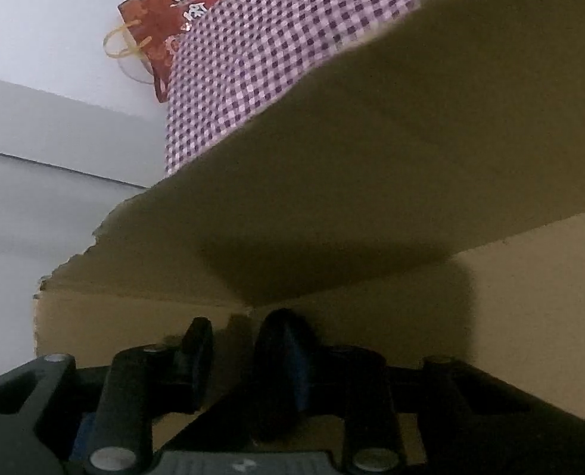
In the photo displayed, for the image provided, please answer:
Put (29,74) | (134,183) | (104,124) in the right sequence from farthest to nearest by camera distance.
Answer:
(134,183) > (104,124) > (29,74)

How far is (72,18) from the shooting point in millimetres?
854

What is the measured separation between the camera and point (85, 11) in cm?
88.8

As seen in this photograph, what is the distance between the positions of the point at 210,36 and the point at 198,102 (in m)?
0.049

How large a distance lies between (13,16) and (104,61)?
0.786 feet

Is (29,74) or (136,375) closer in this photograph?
(136,375)

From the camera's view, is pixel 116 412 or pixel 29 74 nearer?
pixel 116 412

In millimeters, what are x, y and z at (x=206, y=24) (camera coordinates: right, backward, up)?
(-58, -288, 151)

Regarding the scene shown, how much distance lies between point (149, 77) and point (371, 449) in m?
1.020

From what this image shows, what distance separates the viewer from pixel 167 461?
59mm

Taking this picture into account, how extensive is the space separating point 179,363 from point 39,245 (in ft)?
3.497

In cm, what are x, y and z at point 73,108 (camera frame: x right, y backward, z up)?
(-46.1, -85.1, 28.2)

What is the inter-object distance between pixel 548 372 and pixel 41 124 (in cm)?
103.9

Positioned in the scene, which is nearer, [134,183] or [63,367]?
[63,367]

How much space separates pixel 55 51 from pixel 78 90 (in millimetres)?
112

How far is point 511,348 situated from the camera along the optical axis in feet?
0.397

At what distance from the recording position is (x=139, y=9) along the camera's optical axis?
767mm

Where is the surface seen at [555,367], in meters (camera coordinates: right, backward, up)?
(0.077, -0.110, -0.036)

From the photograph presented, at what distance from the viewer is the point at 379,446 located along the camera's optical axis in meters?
0.065

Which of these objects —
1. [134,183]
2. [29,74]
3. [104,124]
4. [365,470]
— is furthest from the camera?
[134,183]

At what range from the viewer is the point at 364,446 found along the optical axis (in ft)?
0.212

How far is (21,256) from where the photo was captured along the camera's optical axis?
942 millimetres

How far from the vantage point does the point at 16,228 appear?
0.945 m
